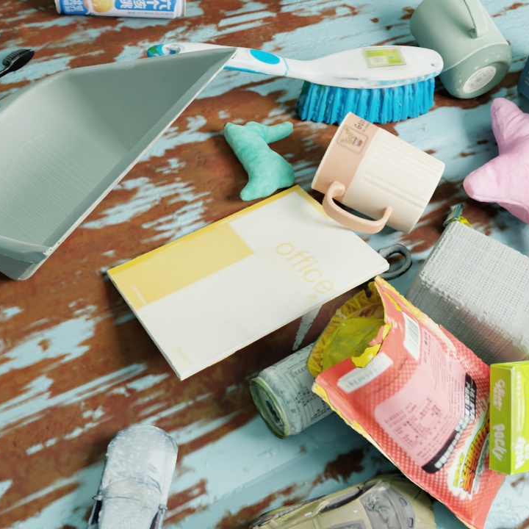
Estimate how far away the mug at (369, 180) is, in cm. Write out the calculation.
Opposite edges: (324, 154), (424, 210)
Physical span across the line of sight ~ 11.0 cm
Span in pixels = sqrt((424 - 324)**2 + (210 - 154)**2) = 115 px
Focal length ~ 670 px
Distance from the camera = focal length * physical span / span in pixels = 670 * 11.0 / 115 = 64.1 cm
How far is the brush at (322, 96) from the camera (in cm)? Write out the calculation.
Opposite edges: (147, 55), (440, 57)
Physical span across the line of sight ~ 29.5 cm
Span in pixels = sqrt((440 - 147)**2 + (57 - 55)**2) = 293 px
Distance from the camera = focal length * physical span / span in pixels = 670 * 29.5 / 293 = 67.5 cm
